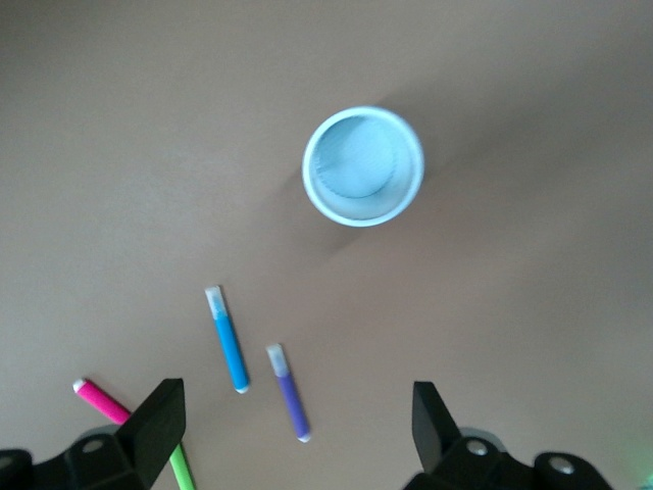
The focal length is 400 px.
To turn away from the pink marker at (87,390), should the wrist camera pan right or left?
Right
Quick one: tapping the pale blue cup to move it nearer the blue marker at (214,295). left or right side, as seen in the image?
Right
If the pink marker at (87,390) were slid straight toward the blue marker at (214,295), would it move right or left across the image?
Right
